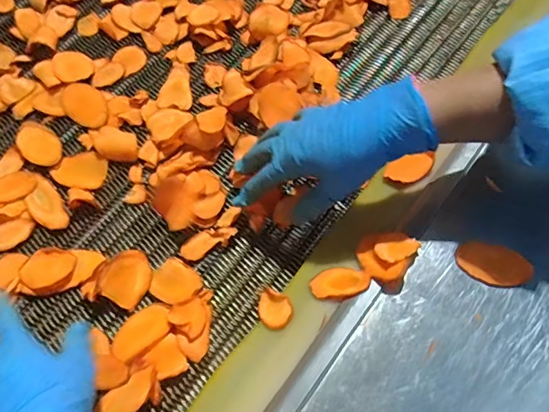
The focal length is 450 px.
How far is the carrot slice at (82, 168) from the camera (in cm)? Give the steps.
Edges: (50, 171), (107, 171)
Actual span ≈ 6.2 cm
Apparent span = 107 - 50 = 57 px
Distance from the camera = focal length · actual span / apparent span = 450 · 6.2 / 57 = 48.9 cm
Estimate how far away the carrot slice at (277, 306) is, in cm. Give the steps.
Edges: (271, 288), (271, 329)
Actual span ≈ 3.5 cm
Apparent span = 329 - 288 = 41 px
Distance from the camera = focal length · actual span / apparent span = 450 · 3.5 / 41 = 38.4 cm
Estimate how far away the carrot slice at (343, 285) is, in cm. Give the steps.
Edges: (309, 282), (370, 282)
Actual span ≈ 5.2 cm
Apparent span = 370 - 309 = 61 px
Distance from the camera = focal length · actual span / apparent span = 450 · 5.2 / 61 = 38.4 cm
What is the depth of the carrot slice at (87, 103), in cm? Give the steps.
Edges: (61, 105), (107, 105)
Actual span ≈ 5.3 cm
Apparent span = 107 - 61 = 46 px
Distance from the camera = focal length · actual span / apparent span = 450 · 5.3 / 46 = 51.8 cm
